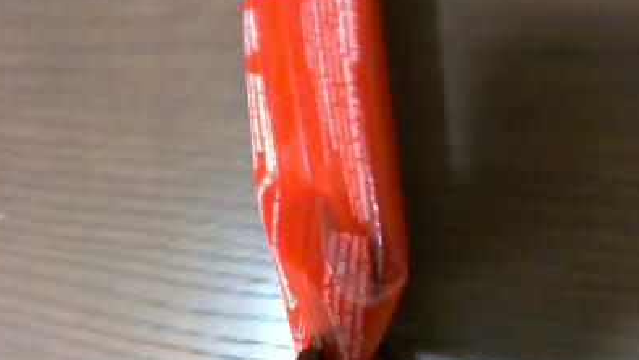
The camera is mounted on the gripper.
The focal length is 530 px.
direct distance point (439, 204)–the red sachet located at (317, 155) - 2.5 centimetres
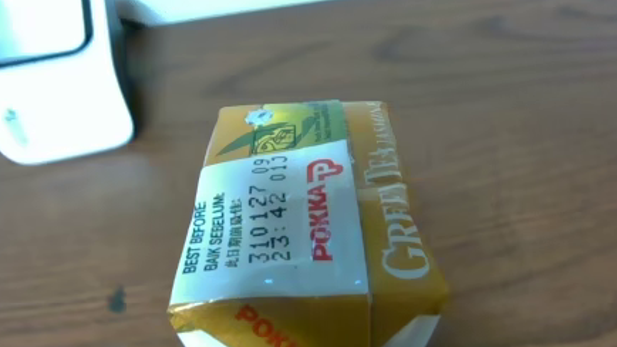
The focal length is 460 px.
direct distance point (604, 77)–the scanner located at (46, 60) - 38.8 centimetres
